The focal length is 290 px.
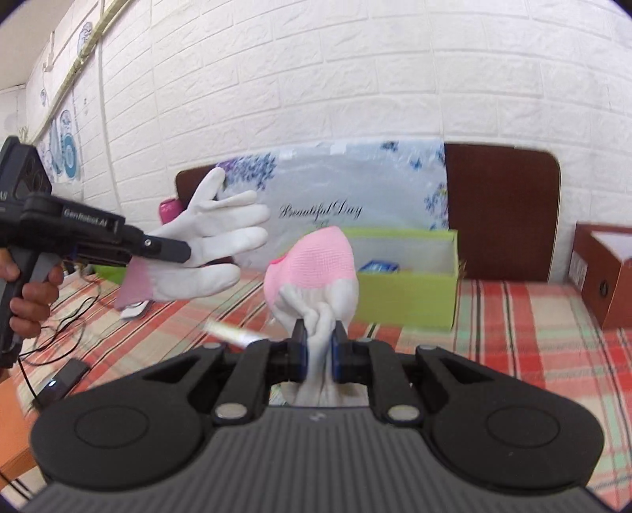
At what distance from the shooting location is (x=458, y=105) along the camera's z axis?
0.402 m

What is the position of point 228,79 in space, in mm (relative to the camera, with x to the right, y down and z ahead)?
(-196, -388, 536)

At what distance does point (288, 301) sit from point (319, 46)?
0.505 m

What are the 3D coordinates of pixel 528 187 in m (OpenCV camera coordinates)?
(0.349, -0.114, 0.385)

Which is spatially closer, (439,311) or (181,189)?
(439,311)

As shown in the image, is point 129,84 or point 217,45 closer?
point 217,45

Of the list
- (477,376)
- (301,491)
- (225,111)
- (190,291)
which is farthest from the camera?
(225,111)

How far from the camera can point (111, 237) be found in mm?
163

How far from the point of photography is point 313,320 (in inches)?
5.48

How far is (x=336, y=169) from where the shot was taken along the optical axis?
20.10 inches

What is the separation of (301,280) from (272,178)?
444 millimetres

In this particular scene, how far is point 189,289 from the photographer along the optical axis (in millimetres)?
221

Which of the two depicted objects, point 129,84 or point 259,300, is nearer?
point 259,300

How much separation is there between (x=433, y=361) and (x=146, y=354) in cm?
47.7

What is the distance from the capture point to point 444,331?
37.5 cm

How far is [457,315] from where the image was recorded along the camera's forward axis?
39.7 cm

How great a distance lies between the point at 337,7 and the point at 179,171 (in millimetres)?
553

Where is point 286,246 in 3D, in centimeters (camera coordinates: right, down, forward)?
(-6.7, -2.2, 62.2)

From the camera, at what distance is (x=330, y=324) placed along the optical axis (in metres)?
0.136

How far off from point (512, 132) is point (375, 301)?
0.364 meters

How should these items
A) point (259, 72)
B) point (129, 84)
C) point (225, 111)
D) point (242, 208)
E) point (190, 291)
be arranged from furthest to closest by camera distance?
point (129, 84)
point (225, 111)
point (259, 72)
point (242, 208)
point (190, 291)

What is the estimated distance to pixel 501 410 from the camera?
0.161ft

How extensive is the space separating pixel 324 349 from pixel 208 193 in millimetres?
190
